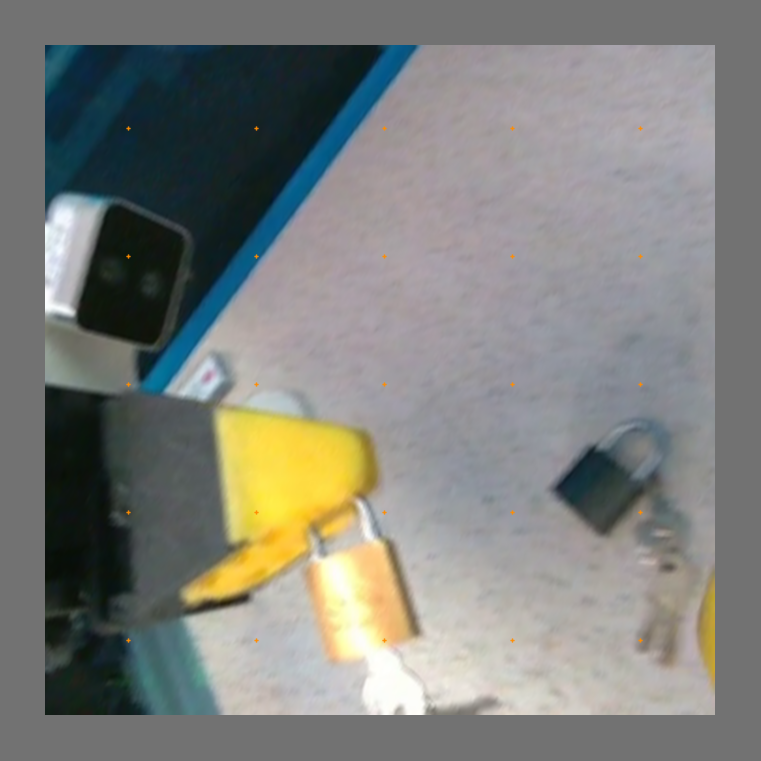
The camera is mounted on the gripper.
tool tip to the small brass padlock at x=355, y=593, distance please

91 mm

